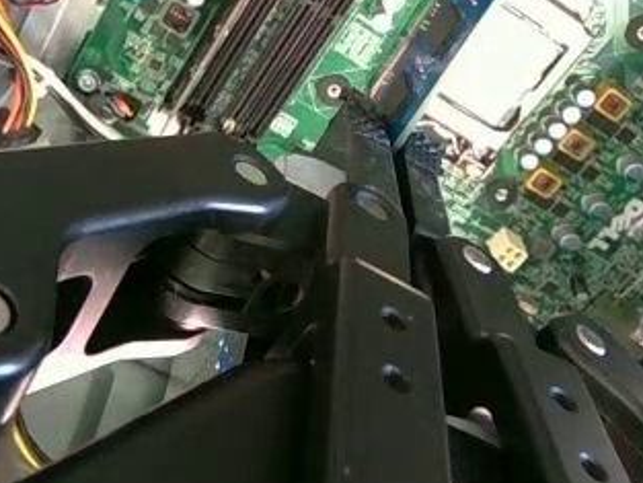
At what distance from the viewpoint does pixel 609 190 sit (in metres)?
0.303

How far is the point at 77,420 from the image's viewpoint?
314mm

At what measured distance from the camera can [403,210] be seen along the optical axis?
0.138 metres

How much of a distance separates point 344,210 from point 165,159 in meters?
0.027

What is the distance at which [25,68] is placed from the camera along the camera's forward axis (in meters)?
0.255

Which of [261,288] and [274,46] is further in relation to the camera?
[274,46]

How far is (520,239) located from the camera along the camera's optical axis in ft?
1.020

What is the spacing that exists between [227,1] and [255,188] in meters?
0.162

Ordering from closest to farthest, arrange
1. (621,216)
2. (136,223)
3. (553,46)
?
(136,223)
(553,46)
(621,216)

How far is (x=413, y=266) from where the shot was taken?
0.126 metres

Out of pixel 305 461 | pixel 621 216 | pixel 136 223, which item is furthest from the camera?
pixel 621 216

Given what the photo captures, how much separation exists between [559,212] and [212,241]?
22.3 centimetres

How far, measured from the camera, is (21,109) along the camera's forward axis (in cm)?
26.0

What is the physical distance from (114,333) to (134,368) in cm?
25.6

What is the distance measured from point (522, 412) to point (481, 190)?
218 mm

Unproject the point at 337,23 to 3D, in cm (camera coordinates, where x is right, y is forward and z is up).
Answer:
(0.5, 26.4, 7.1)

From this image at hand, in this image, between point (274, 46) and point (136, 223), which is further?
point (274, 46)

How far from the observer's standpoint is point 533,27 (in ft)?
0.865

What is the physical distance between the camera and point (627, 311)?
0.333m

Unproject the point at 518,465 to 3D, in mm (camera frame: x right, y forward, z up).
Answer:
(21, 88, -24)

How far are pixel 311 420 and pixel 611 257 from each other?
26.5 centimetres

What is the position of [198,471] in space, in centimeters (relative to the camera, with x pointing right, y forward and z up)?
(-1.1, 7.2, -2.0)

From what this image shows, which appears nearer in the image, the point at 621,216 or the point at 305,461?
the point at 305,461
